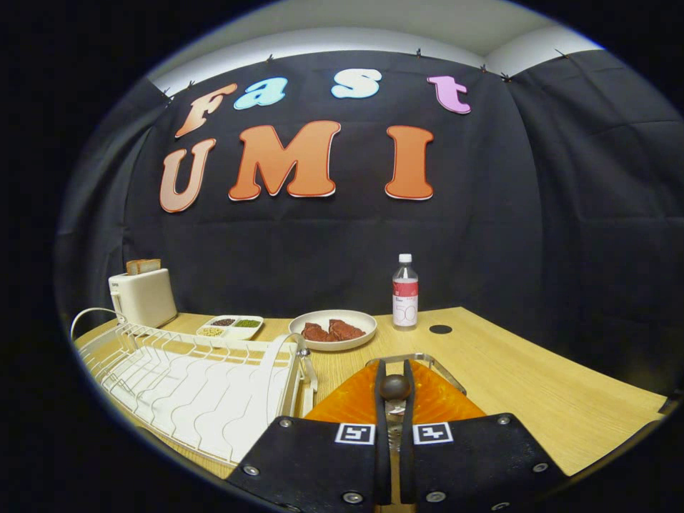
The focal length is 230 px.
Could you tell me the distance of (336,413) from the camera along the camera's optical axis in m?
0.08

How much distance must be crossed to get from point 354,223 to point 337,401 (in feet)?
2.01

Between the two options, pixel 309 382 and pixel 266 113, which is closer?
pixel 309 382

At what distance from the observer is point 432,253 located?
26.35 inches

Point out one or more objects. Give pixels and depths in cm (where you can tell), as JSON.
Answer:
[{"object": "orange ribbed plate", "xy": [440, 401], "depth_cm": 7.9}, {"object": "white dish rack", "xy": [193, 389]}, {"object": "clear bottle", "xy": [405, 293]}]

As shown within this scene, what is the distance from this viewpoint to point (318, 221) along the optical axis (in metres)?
0.68

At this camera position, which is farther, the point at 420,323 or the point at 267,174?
the point at 267,174

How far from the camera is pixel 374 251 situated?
674 millimetres

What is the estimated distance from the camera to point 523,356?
0.869 ft

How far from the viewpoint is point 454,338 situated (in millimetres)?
404

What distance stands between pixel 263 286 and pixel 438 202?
2.012ft

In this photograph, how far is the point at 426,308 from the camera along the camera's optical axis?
26.65 inches

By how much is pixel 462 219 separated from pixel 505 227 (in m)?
0.16

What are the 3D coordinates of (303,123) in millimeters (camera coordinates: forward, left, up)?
(662, 157, 509)

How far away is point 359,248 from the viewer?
67.5 cm

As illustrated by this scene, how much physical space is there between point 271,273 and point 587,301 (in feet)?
3.36

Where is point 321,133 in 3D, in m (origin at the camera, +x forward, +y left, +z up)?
(0.662, 0.089, 0.455)
